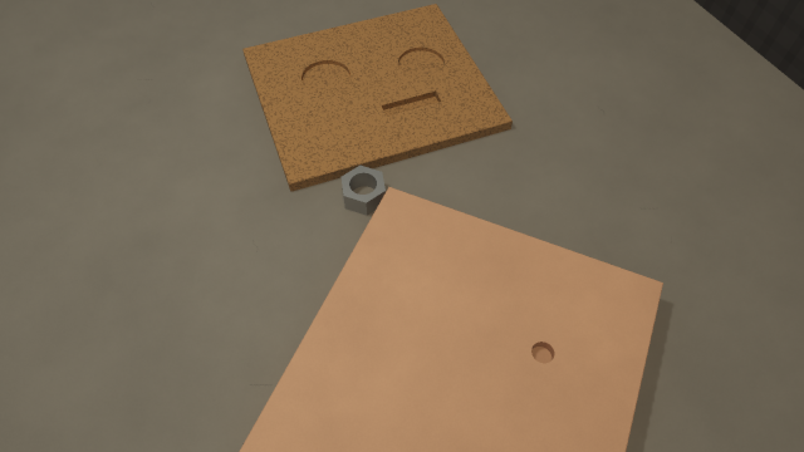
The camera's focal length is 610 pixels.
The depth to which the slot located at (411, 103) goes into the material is 5 millimetres.
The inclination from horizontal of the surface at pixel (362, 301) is 0 degrees.
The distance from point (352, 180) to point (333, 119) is 56 millimetres.
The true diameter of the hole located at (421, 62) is 34 millimetres.
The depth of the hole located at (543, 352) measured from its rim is 6 millimetres.
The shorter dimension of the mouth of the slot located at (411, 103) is 11 millimetres.
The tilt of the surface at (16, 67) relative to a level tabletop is 0 degrees.
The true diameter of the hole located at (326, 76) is 35 millimetres.
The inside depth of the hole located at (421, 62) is 3 millimetres.
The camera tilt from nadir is 34 degrees.
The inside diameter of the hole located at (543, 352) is 12 millimetres.
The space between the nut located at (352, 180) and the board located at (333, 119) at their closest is 5 millimetres.
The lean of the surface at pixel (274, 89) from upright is 90 degrees.
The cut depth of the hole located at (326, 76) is 4 millimetres.
